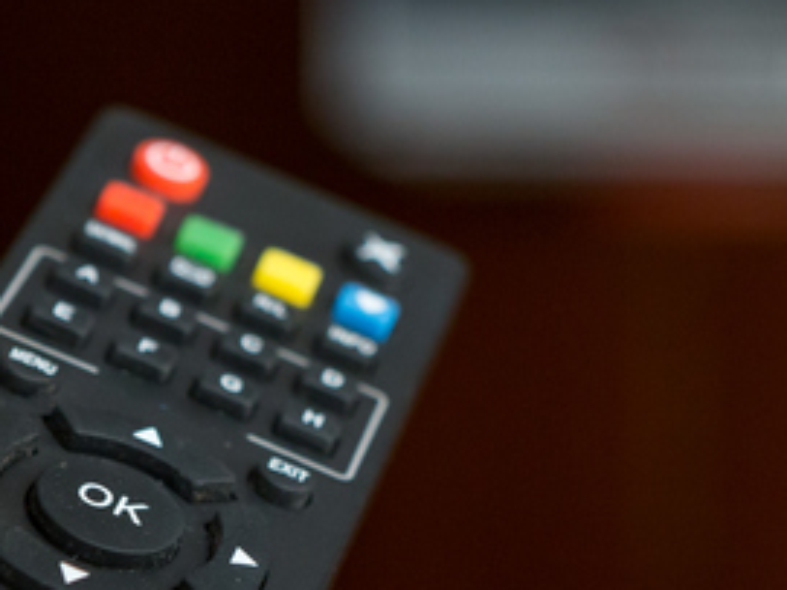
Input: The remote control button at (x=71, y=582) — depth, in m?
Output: 0.288 metres.
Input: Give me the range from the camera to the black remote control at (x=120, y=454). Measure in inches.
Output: 12.1 inches.
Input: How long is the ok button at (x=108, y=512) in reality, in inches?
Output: 0.6 inches.
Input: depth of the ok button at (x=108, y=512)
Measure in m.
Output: 0.297 metres.
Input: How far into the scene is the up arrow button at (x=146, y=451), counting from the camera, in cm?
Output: 30.8 centimetres.
